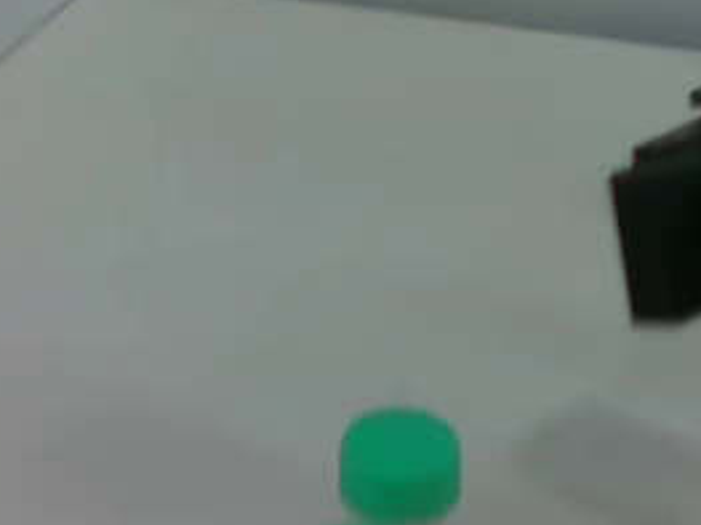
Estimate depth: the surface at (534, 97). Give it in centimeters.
68.4 cm
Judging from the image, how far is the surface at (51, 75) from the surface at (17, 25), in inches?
1.4 in
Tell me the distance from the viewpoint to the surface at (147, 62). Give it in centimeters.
68.8 cm
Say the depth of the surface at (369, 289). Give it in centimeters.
54.2 cm
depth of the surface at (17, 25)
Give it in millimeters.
688 mm
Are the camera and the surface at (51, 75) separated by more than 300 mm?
yes
